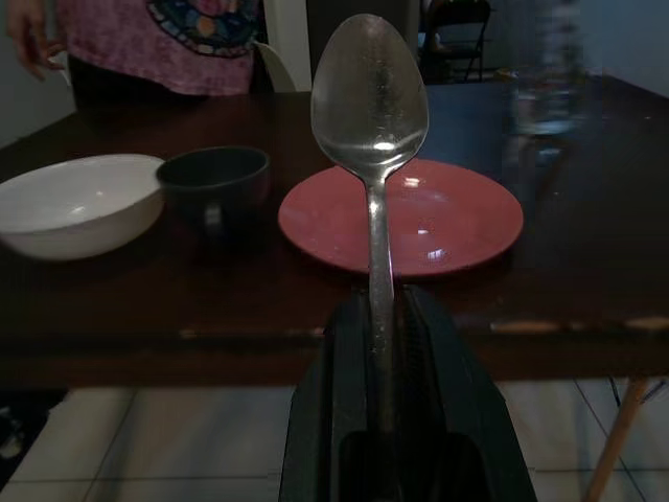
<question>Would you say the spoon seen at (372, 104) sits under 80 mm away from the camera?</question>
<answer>no</answer>
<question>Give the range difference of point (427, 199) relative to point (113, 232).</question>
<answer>61 mm</answer>
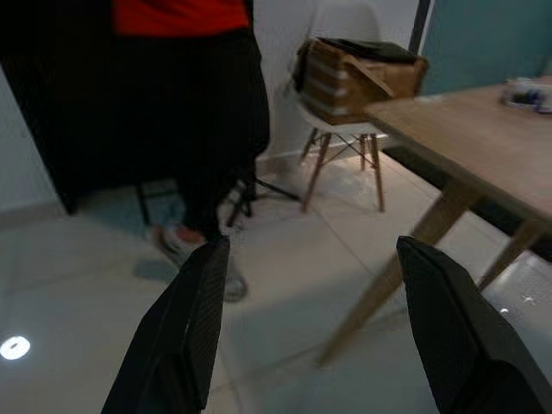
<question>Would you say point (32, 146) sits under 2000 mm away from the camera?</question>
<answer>yes</answer>
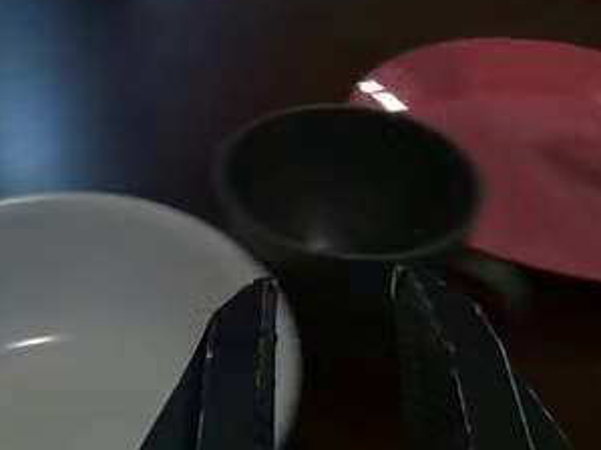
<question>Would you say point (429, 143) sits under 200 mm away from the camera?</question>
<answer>no</answer>
